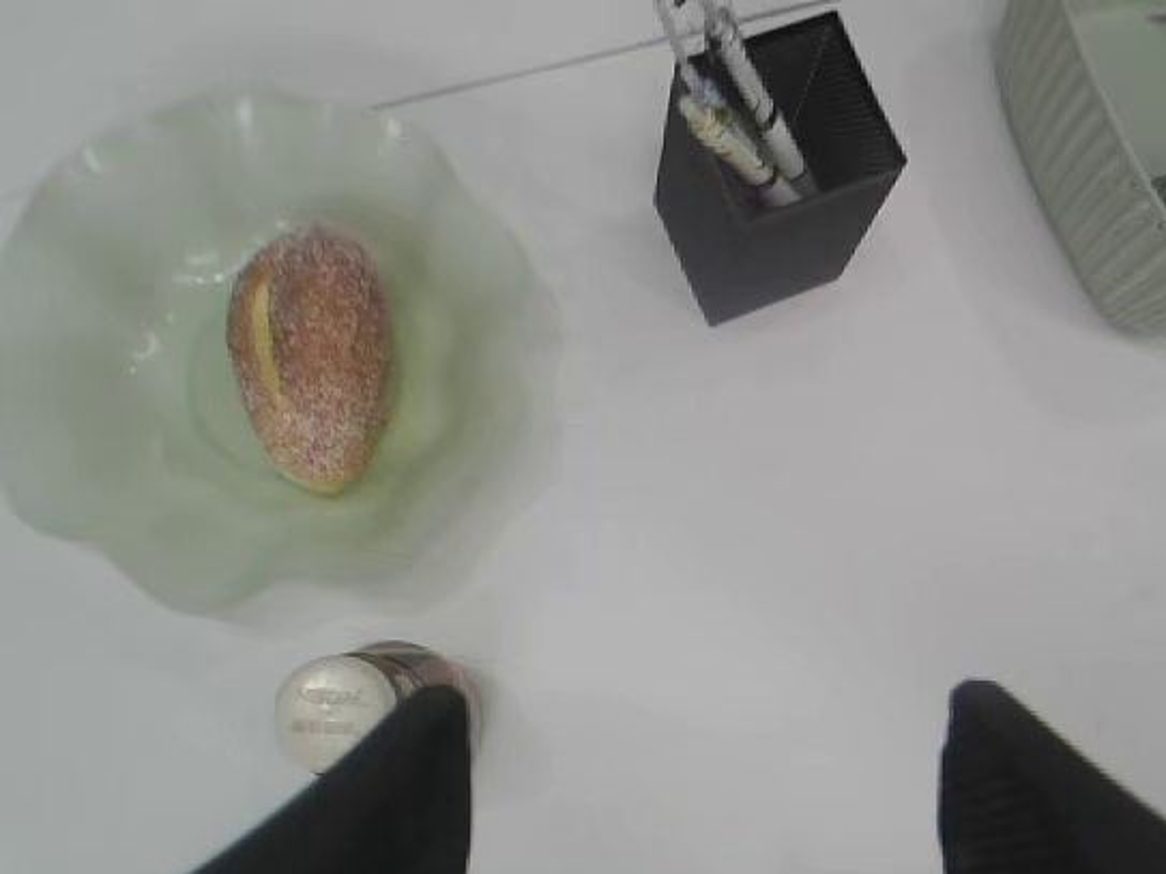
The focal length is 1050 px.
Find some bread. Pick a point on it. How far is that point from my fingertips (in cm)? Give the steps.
Where the fingertips would meet: at (708, 759), depth ≈ 12.0 cm
Bread: at (308, 306), depth ≈ 42.3 cm
Forward = object depth - fingertip depth = 42.3 - 12.0 = 30.3 cm
Right of the fingertips ≈ -15.4 cm
Down from the fingertips ≈ -10.1 cm
Straight-line distance = √(forward² + right² + down²) = √(30.3² + (-15.4)² + (-10.1)²) = 35.5 cm
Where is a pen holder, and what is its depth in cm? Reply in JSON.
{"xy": [752, 256], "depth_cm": 44.0}
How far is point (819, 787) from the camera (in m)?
0.466
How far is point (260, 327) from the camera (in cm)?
42.5
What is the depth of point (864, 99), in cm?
43.3
